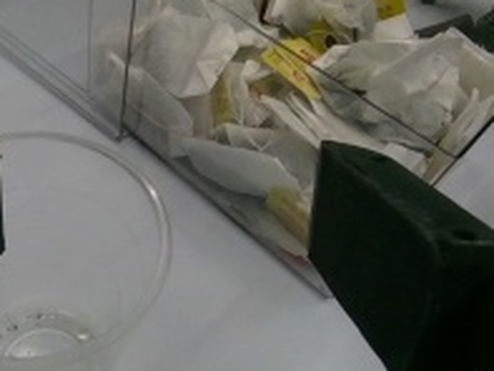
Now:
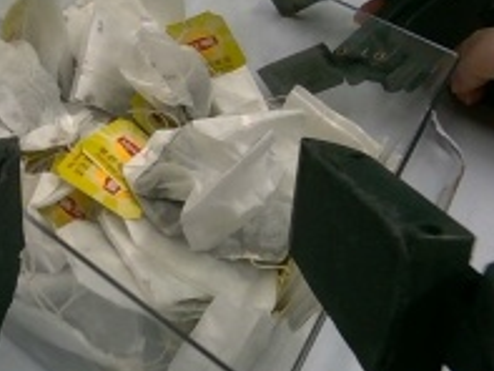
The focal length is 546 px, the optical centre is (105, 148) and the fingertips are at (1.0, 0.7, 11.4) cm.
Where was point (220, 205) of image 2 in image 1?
[396, 80]
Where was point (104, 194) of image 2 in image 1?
[294, 79]
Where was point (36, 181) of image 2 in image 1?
[242, 65]
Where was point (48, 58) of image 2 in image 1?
out of view
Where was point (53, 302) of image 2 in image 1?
[257, 143]
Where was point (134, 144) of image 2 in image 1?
[312, 55]
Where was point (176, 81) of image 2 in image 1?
[354, 9]
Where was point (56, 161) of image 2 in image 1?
[257, 54]
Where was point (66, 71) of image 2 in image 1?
[259, 0]
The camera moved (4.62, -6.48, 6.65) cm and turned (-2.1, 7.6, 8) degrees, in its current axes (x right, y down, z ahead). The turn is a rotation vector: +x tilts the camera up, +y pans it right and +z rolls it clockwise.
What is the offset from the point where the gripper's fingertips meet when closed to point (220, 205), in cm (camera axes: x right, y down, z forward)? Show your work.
Same point in image 1: (396, 80)
Lens distortion: small
With the camera's turn undone = (396, 80) rotated by (2.1, -7.6, -8) degrees = (298, 31)
Shift in y = 31 - 205 = -174 px
Pixels from centre = 31 - 148 = -117 px
Depth = (focal length · move down - pixels from centre · move ahead) / shift = (546 · (-6.48) - (-117) · 6.65) / (-174) = (-3538.08 - (-778.05)) / (-174) = -2760.03 / (-174) = 15.9 cm
Right of the camera = (x - centre x) · depth / focal length = (220 - 105) · 15.9 / 546 = 3.3 cm
Down from the camera = (y - centre y) · depth / focal length = (205 - 148) · 15.9 / 546 = 1.7 cm
From the fingertips = (right, down, depth) - fingertips = (3.3, 1.7, 15.9) - (1.0, 0.7, 11.4) = (2.3, 1.0, 4.5) cm
Between the fingers? no
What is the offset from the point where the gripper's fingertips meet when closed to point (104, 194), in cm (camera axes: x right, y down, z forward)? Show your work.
Same point in image 1: (294, 79)
Lens distortion: small
With the camera's turn undone = (294, 79) rotated by (2.1, -7.6, -8) degrees = (205, 41)
Shift in y = 41 - 194 = -153 px
Pixels from centre = 41 - 148 = -107 px
Depth = (focal length · move down - pixels from centre · move ahead) / shift = (546 · (-6.48) - (-107) · 6.65) / (-153) = (-3538.08 - (-711.55)) / (-153) = -2826.53 / (-153) = 18.5 cm
Right of the camera = (x - centre x) · depth / focal length = (104 - 105) · 18.5 / 546 = 0.0 cm
Down from the camera = (y - centre y) · depth / focal length = (194 - 148) · 18.5 / 546 = 1.6 cm
From the fingertips = (right, down, depth) - fingertips = (0.0, 1.6, 18.5) - (1.0, 0.7, 11.4) = (-1.0, 0.9, 7.1) cm
Between the fingers? no
